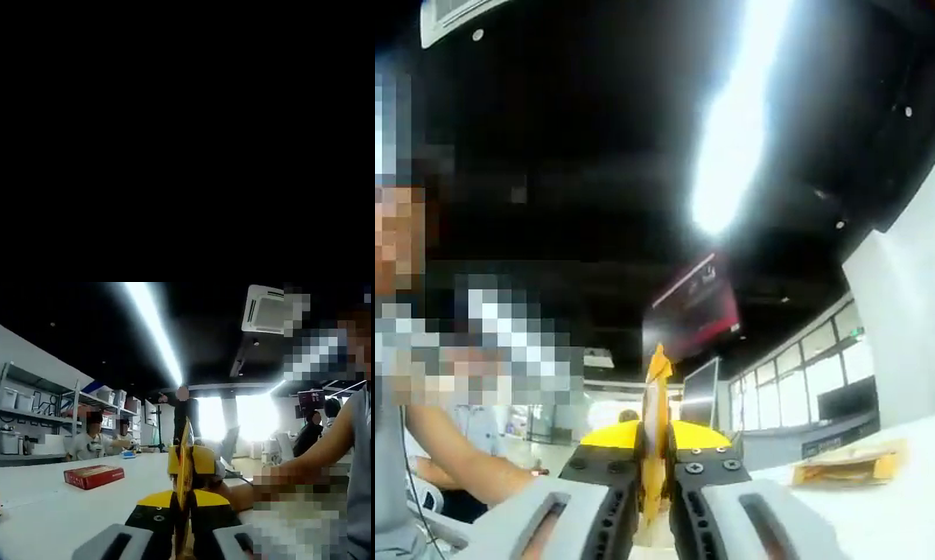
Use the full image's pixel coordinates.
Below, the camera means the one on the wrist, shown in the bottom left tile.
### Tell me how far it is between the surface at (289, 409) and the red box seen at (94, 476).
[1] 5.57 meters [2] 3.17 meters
1

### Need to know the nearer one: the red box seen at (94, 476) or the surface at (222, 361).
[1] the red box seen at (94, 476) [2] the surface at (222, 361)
1

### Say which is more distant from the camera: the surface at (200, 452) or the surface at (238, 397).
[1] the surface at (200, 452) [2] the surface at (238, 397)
2

